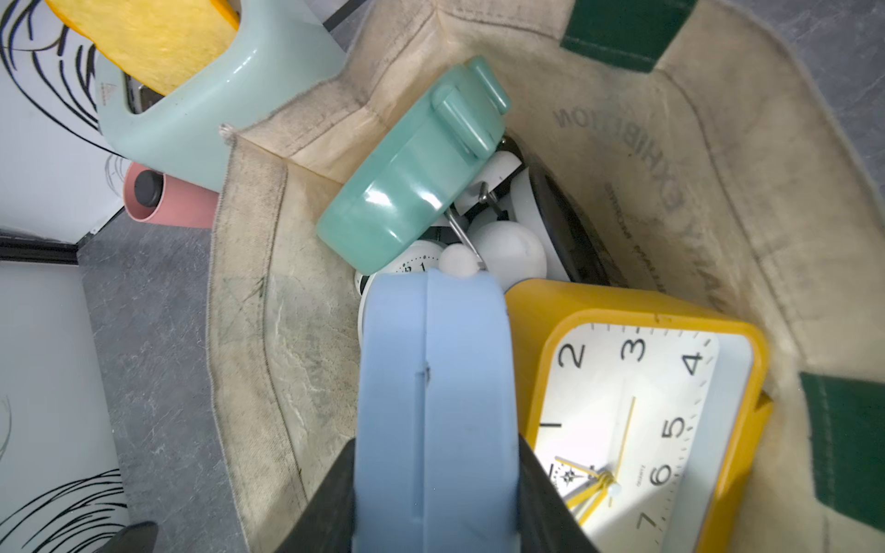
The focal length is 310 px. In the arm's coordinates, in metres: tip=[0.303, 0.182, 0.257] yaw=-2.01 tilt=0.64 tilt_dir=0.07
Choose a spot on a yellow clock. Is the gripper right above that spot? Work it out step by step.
Yellow clock: at (636, 393)
Going straight down, the gripper lands at: (435, 452)
Offset right in the picture ~ 0.066 m
Offset up in the picture ~ 0.009 m
Picture right, in the arm's axes = (cos(yaw), sin(yaw)) = (cos(-2.01), sin(-2.01)) = (-0.425, -0.905)
Picture up, in the arm's axes = (-sin(yaw), cos(yaw)) = (0.905, -0.425)
Move = offset right * picture right + offset up * picture up = 0.066 * (-0.425, -0.905) + 0.009 * (0.905, -0.425) = (-0.020, -0.064) m
Target = tip + move = (0.303, 0.182) + (-0.020, -0.064) = (0.283, 0.118) m
Distance to move = sqrt((-0.020)**2 + (-0.064)**2) = 0.067 m
Lined up (within 0.02 m)? 0.067 >= 0.02, so no
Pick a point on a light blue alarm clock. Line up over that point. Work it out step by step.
Light blue alarm clock: at (436, 383)
Going straight down, the gripper lands at: (435, 452)
Offset right in the picture ~ 0.008 m
Offset up in the picture ~ 0.025 m
Picture right, in the arm's axes = (cos(yaw), sin(yaw)) = (cos(-2.01), sin(-2.01)) = (-0.425, -0.905)
Picture up, in the arm's axes = (-sin(yaw), cos(yaw)) = (0.905, -0.425)
Move = offset right * picture right + offset up * picture up = 0.008 * (-0.425, -0.905) + 0.025 * (0.905, -0.425) = (0.019, -0.018) m
Target = tip + move = (0.303, 0.182) + (0.019, -0.018) = (0.322, 0.164) m
Distance to move = sqrt(0.019**2 + (-0.018)**2) = 0.026 m
Lined up before the move (within 0.02 m)? 0.026 >= 0.02, so no
